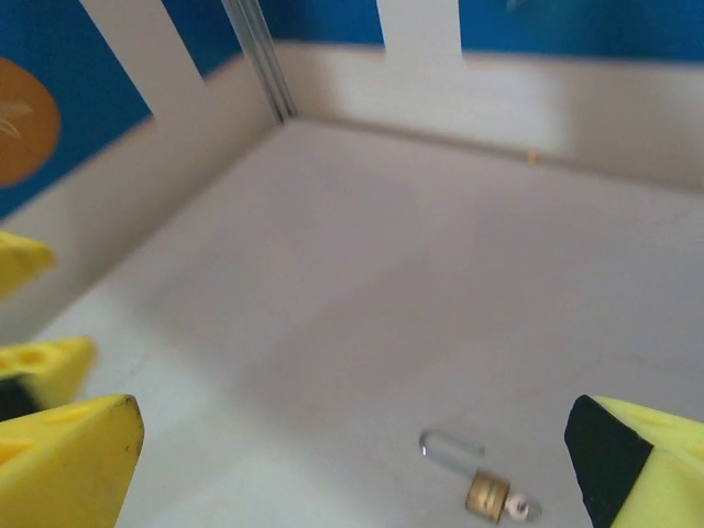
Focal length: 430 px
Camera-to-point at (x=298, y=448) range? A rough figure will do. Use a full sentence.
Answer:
In camera coordinates, the point at (x=298, y=448) has a depth of 403 millimeters.
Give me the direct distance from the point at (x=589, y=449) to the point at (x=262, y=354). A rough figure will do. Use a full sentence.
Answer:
The point at (x=589, y=449) and the point at (x=262, y=354) are 428 millimeters apart.
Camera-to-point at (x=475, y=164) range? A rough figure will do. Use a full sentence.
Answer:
Relative to the camera, the point at (x=475, y=164) sits at a depth of 608 millimeters.
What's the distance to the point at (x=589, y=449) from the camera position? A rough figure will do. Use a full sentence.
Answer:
In this image, the depth of the point at (x=589, y=449) is roughly 87 millimeters.
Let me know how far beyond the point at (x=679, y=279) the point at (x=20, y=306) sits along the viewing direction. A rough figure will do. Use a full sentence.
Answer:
The offset in depth of the point at (x=20, y=306) relative to the point at (x=679, y=279) is 205 millimeters.
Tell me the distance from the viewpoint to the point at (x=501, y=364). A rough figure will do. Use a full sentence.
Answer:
The estimated depth of the point at (x=501, y=364) from the camera is 406 millimeters.
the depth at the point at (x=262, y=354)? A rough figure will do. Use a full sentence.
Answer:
The estimated depth of the point at (x=262, y=354) from the camera is 484 millimeters.
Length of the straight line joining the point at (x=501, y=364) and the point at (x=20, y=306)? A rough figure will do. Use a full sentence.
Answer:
The distance of the point at (x=501, y=364) from the point at (x=20, y=306) is about 657 millimeters.
